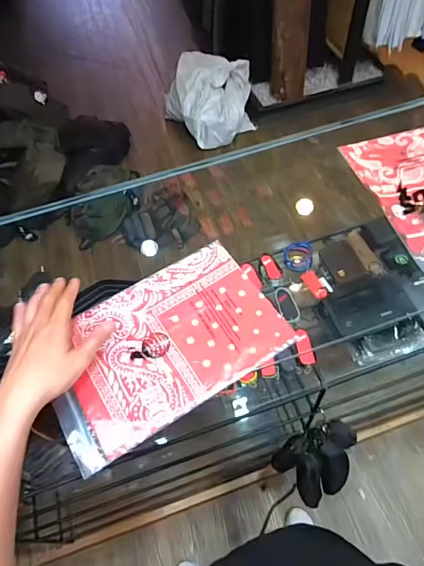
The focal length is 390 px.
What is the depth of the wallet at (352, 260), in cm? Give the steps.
Edge pixels: (323, 266), (372, 250)
Real size ≈ 11.9 cm
Size in pixels = √((372 - 323)² + (266 - 250)²) = 52 px
Distance from the camera = focal length · real size / size in pixels = 390 · 11.9 / 52 = 89.2 cm
